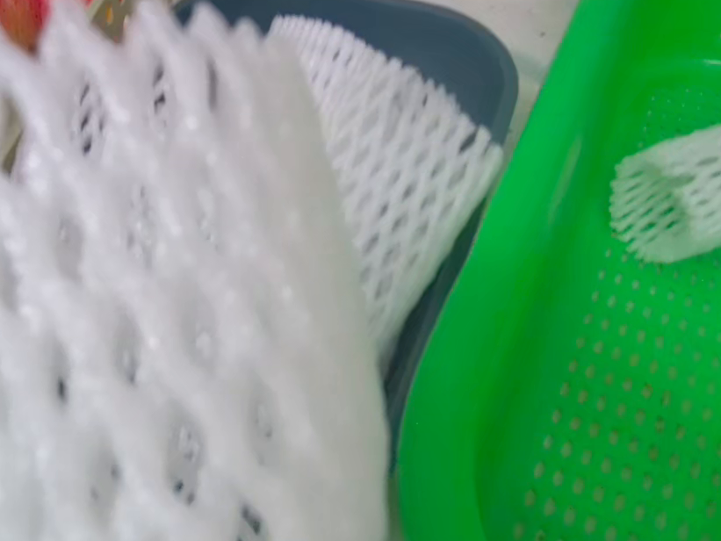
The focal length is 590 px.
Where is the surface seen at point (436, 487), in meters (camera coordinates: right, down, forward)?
(0.015, 0.046, 0.137)

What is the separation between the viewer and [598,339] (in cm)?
27.5

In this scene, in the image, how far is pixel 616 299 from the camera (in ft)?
0.938

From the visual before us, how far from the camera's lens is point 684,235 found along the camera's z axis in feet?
0.915

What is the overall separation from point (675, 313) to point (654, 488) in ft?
0.247

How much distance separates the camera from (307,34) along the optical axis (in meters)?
0.219

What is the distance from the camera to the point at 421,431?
0.471 ft

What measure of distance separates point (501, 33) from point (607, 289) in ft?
0.567

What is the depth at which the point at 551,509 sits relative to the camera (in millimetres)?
234

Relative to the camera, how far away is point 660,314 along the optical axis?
0.933ft

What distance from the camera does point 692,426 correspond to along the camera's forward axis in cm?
25.7

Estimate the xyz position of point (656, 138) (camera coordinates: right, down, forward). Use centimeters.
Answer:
(13.7, -5.8, 34.4)

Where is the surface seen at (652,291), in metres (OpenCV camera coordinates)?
(0.117, 0.010, 0.292)

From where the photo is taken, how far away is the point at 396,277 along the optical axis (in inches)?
7.41
